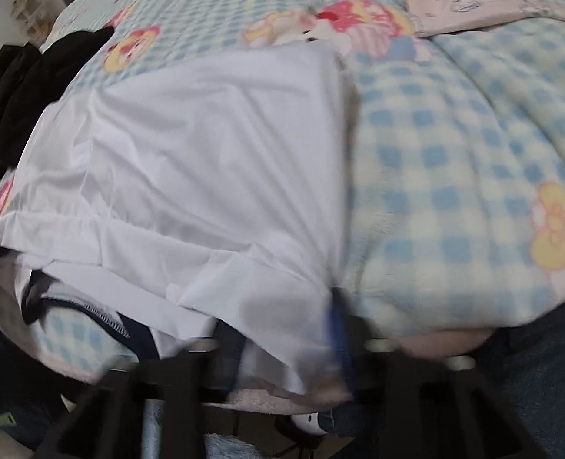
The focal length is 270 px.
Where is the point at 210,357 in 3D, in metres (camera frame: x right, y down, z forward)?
(-0.023, 0.041, 0.077)

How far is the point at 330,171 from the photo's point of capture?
13.9 cm

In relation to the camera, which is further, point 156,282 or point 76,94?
point 76,94

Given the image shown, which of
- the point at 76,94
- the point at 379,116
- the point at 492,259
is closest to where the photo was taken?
the point at 492,259

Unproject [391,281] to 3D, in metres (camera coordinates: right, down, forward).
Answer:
(0.053, 0.025, 0.122)

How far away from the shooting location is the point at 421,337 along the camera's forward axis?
11.8 centimetres

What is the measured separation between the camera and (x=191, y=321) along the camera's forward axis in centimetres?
12.9

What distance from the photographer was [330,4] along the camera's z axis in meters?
0.26

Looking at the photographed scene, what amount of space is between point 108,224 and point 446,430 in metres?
0.21

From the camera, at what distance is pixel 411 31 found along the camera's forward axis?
0.21 m

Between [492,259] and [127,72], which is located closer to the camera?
[492,259]

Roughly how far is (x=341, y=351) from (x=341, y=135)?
0.12 m

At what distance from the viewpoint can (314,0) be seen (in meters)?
0.27

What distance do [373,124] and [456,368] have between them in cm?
14.4

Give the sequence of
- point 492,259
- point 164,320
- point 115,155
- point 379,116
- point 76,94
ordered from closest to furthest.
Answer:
point 492,259
point 164,320
point 379,116
point 115,155
point 76,94

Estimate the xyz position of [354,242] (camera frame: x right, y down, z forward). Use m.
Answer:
(0.036, 0.007, 0.131)

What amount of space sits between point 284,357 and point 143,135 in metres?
0.20

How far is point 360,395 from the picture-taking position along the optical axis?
6.5cm

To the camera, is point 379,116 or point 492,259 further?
point 379,116

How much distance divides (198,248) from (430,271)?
123 millimetres

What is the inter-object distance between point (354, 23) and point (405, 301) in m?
0.30

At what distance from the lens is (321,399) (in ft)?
0.41

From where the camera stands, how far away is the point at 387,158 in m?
0.14
